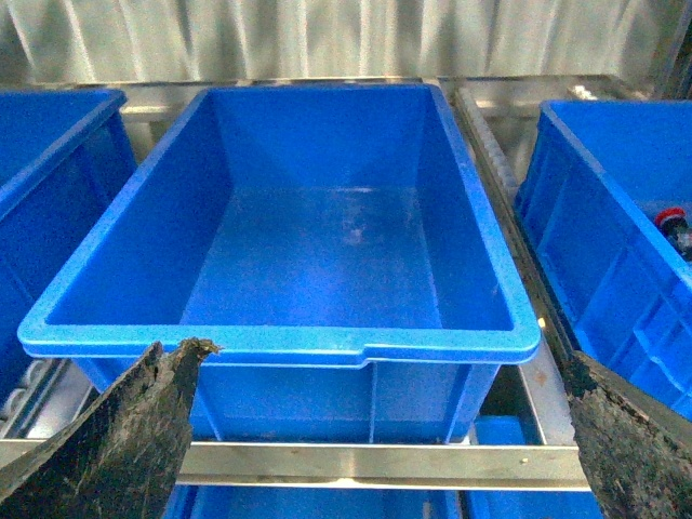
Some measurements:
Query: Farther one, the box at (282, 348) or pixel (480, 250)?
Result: Probably pixel (480, 250).
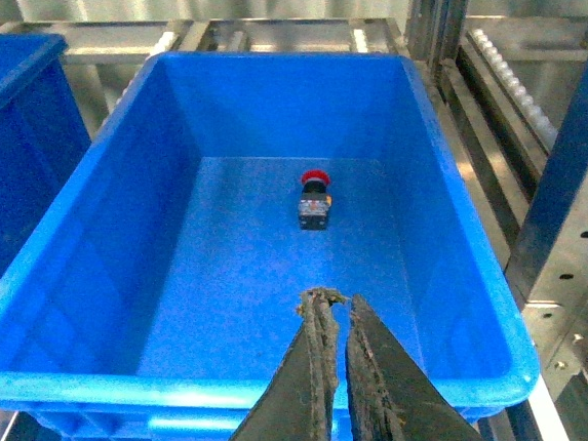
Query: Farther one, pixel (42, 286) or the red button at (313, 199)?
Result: Probably the red button at (313, 199).
